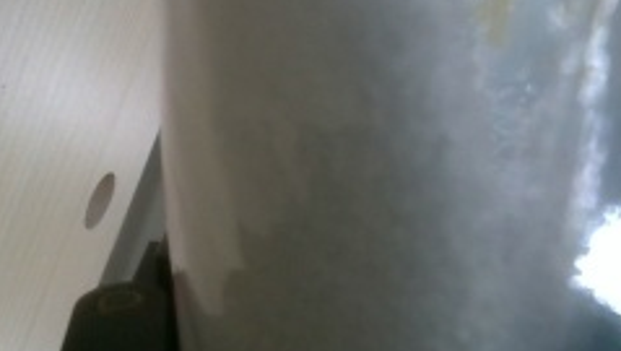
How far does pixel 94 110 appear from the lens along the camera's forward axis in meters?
0.398

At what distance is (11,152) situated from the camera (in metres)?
0.300

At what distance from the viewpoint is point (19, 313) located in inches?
15.36

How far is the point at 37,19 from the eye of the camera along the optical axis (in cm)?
27.8

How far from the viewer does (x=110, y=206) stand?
51.8 cm

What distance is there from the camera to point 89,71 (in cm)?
36.5

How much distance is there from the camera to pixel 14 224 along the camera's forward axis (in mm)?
333

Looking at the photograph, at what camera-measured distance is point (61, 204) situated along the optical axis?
0.395 metres
